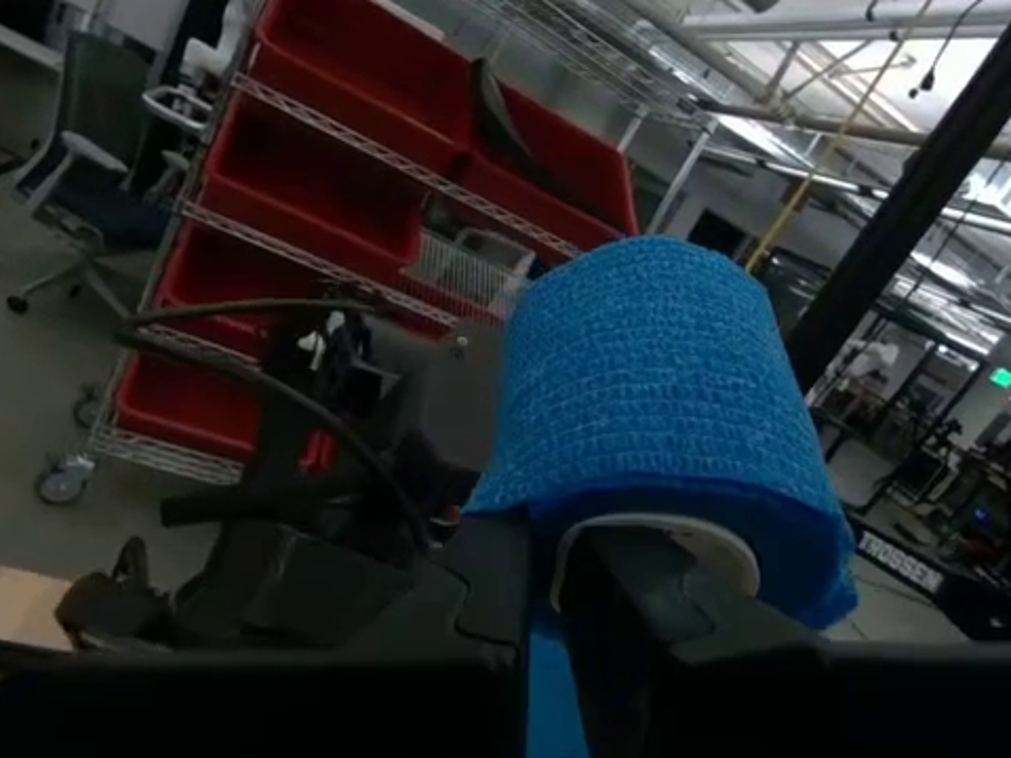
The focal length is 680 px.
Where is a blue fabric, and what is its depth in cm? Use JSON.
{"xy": [651, 399], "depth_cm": 9.3}
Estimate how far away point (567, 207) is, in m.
1.93
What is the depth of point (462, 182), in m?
1.83
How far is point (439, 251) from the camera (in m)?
2.56
